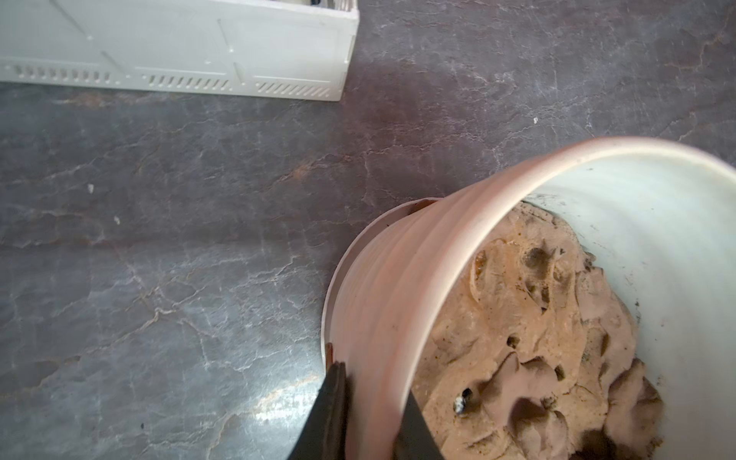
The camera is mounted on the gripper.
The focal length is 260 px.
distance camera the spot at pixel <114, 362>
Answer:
19.0 cm.
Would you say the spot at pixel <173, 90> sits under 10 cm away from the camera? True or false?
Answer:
False.
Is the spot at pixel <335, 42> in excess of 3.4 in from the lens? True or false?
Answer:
True.
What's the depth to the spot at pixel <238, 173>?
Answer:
22.0 cm.
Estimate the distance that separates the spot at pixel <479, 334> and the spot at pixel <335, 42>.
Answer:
19.4 cm.
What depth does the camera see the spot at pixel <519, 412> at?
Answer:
13.6 cm.
